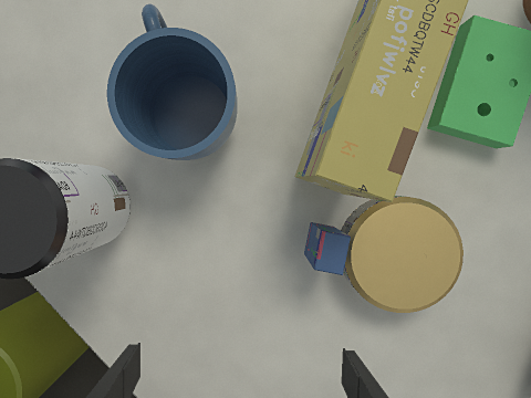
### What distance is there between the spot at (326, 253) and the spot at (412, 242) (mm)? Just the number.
70

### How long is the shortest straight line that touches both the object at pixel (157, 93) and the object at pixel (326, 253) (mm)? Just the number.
89

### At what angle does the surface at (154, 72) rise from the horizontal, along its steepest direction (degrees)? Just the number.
87

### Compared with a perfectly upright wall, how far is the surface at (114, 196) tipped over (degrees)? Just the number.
0

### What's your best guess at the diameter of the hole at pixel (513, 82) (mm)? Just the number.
6

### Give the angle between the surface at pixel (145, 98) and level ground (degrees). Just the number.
85

